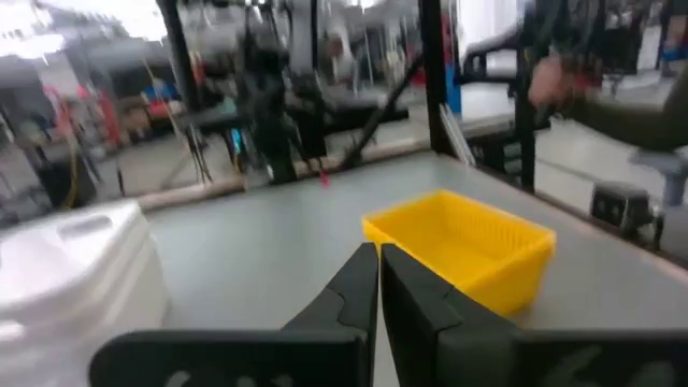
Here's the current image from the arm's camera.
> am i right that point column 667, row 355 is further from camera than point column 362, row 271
No
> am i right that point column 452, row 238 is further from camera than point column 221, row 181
No
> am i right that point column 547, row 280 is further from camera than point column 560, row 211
No
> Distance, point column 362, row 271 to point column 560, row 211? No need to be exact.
Around 39 cm
